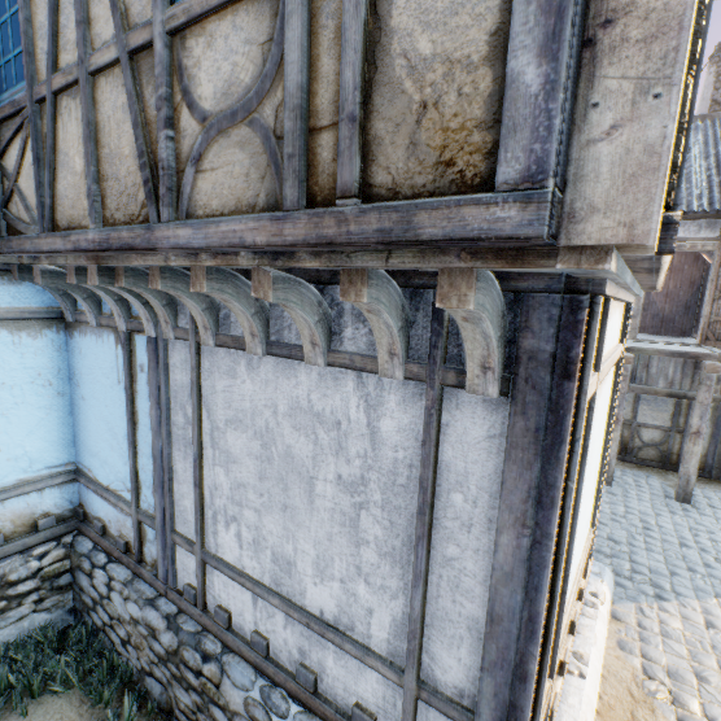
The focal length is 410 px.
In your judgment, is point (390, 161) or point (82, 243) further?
point (82, 243)

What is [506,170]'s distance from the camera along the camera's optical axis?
1.17 m

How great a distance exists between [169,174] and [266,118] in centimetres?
68

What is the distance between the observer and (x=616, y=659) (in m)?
4.43

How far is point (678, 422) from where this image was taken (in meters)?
9.51

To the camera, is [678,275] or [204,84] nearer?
[204,84]

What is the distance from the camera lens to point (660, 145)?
1066 millimetres

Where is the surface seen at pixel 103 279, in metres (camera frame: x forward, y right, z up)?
(3.04, -1.84, 0.57)

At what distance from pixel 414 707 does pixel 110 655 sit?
3.47 meters

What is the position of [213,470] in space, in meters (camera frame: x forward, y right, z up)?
(3.24, -1.14, -0.86)

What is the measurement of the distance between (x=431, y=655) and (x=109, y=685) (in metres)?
3.64

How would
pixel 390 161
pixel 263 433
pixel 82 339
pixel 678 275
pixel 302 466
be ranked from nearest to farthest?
pixel 390 161
pixel 302 466
pixel 263 433
pixel 82 339
pixel 678 275

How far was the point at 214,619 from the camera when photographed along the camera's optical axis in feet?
11.1

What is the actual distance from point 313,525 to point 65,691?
340 centimetres

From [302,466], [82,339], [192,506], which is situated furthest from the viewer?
[82,339]

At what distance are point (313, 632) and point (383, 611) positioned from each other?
2.26 feet

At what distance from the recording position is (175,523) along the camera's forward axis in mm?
3658

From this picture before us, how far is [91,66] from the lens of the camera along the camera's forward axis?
2.43 meters

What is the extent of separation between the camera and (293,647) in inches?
115

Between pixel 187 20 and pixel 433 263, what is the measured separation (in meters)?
1.62

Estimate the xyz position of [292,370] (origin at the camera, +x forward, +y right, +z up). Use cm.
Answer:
(263, -43, -7)

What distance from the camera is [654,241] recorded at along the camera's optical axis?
109 cm

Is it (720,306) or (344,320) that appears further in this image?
(720,306)
